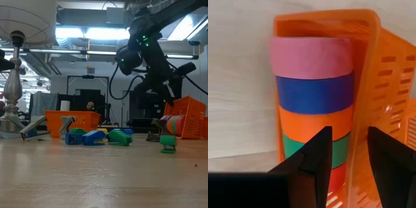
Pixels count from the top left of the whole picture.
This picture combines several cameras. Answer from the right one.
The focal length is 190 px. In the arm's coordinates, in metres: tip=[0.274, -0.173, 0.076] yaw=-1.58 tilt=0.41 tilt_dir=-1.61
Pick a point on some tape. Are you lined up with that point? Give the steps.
Tape: at (311, 98)
Going straight down, the gripper lands at: (352, 135)
Error right in the picture ~ -0.017 m
Error up in the picture ~ 0.019 m
Picture right, in the arm's axes = (cos(yaw), sin(yaw)) = (cos(-1.58), sin(-1.58)) = (-0.009, -1.000)
Picture up, in the arm's axes = (-sin(yaw), cos(yaw)) = (1.000, -0.009)
Move = error right * picture right + error up * picture up = -0.017 * (-0.009, -1.000) + 0.019 * (1.000, -0.009) = (0.019, 0.017) m
Goal = tip + move = (0.274, -0.173) + (0.019, 0.017) = (0.293, -0.156) m
Length of the move = sqrt(0.019**2 + 0.017**2) = 0.025 m
Lined up (within 0.02 m)? 0.025 >= 0.02, so no
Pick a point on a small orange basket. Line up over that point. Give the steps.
Small orange basket: at (381, 75)
Going straight down, the gripper lands at: (352, 135)
Error right in the picture ~ 0.017 m
Error up in the picture ~ 0.035 m
Picture right, in the arm's axes = (cos(yaw), sin(yaw)) = (cos(-1.58), sin(-1.58)) = (-0.009, -1.000)
Picture up, in the arm's axes = (-sin(yaw), cos(yaw)) = (1.000, -0.009)
Move = error right * picture right + error up * picture up = 0.017 * (-0.009, -1.000) + 0.035 * (1.000, -0.009) = (0.035, -0.017) m
Goal = tip + move = (0.274, -0.173) + (0.035, -0.017) = (0.309, -0.190) m
Length of the move = sqrt(0.035**2 + (-0.017)**2) = 0.039 m
Lined up before moving (within 0.02 m)? 0.039 >= 0.02, so no
